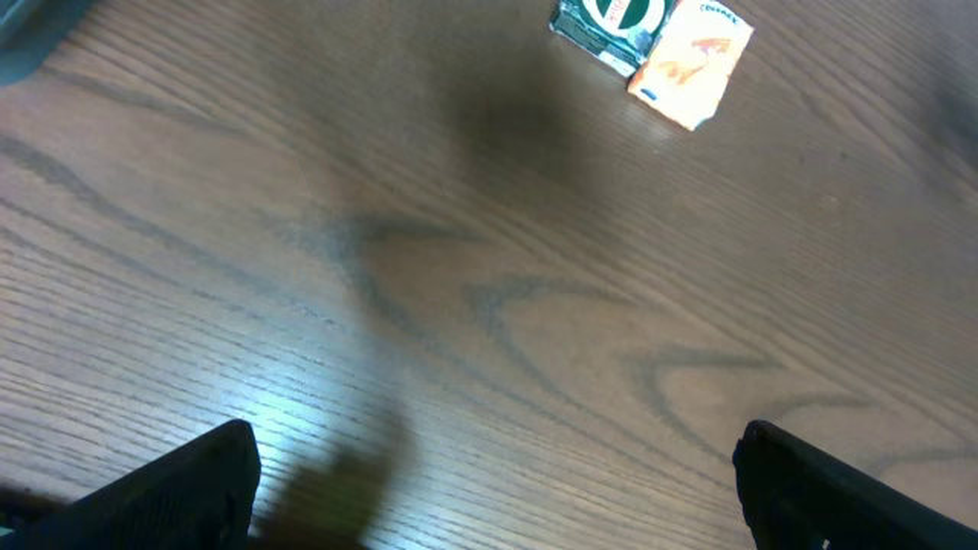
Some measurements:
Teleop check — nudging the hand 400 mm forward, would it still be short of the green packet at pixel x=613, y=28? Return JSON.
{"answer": false}
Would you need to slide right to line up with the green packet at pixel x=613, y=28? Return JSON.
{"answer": true}
